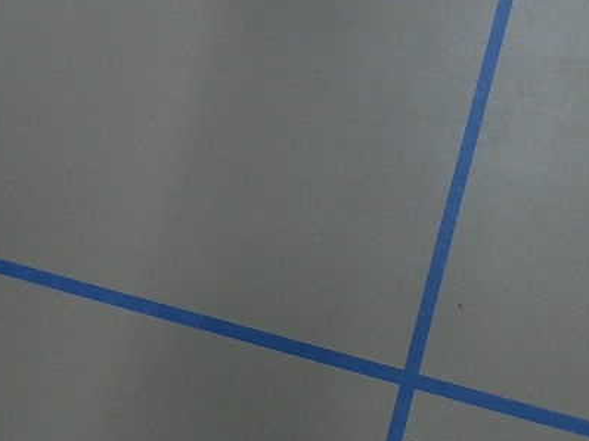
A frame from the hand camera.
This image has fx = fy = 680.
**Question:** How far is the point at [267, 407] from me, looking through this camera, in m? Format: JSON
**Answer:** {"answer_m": 0.451}

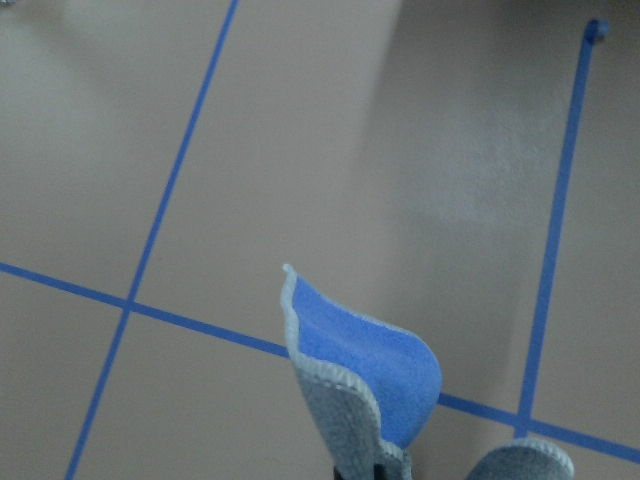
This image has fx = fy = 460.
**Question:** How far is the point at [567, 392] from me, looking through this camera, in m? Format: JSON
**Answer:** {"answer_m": 0.368}

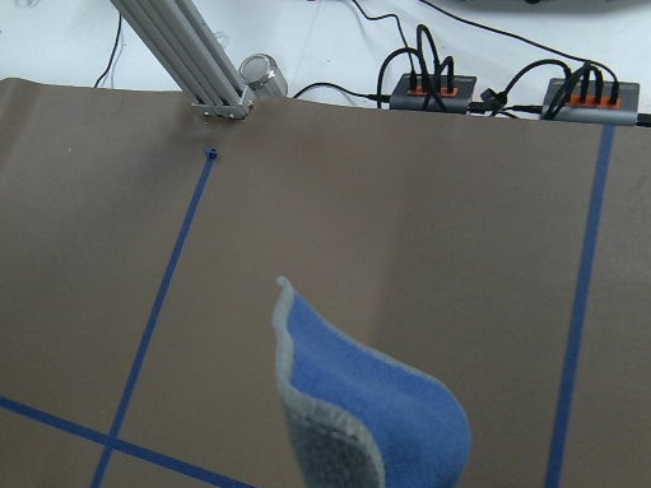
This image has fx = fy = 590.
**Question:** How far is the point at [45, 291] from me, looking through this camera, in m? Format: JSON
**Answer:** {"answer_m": 0.667}

